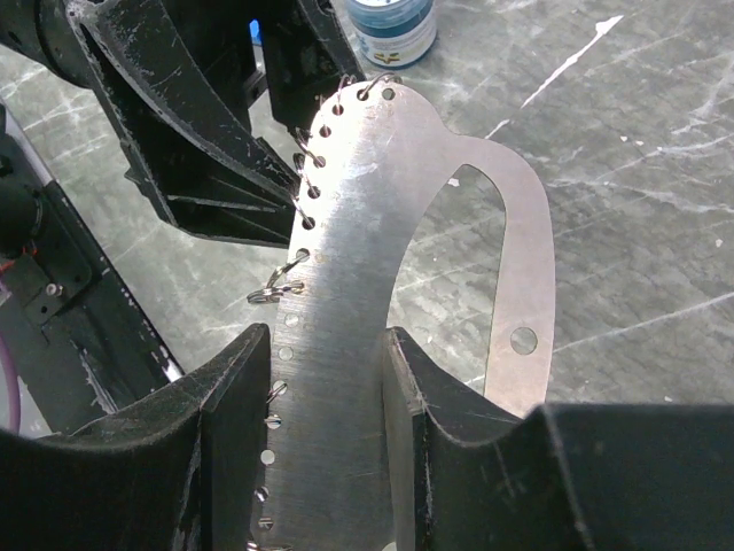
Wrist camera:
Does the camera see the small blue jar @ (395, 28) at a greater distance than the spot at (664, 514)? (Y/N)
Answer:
Y
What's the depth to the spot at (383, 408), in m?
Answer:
0.146 m
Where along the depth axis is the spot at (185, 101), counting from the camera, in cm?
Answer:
14.5 cm
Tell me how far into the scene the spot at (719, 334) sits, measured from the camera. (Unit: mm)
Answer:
320 mm
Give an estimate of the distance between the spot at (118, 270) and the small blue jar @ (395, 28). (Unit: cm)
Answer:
29.9 cm
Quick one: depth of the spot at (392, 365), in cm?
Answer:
11.4 cm
